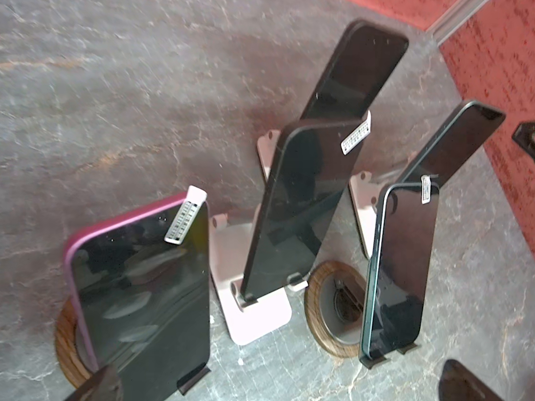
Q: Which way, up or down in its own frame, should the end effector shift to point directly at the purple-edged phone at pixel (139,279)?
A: down
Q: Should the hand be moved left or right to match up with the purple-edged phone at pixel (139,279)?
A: left
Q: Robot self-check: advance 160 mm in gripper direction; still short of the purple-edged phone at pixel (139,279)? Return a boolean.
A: false
